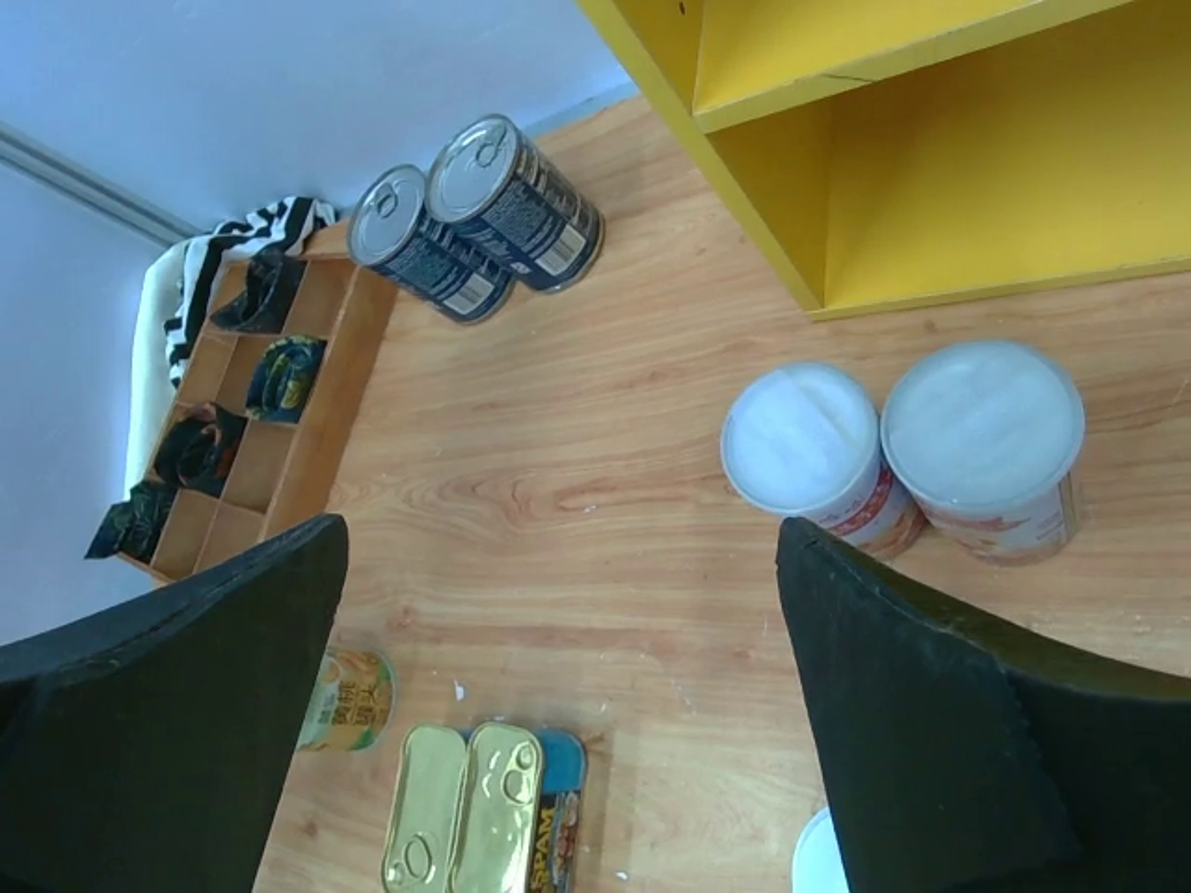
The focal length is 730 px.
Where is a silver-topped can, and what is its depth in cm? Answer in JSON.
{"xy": [503, 196], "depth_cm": 48.5}
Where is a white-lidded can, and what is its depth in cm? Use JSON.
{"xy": [981, 423], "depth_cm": 25.8}
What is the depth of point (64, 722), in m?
0.072
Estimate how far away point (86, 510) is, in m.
0.801
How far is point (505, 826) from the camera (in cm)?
39.8
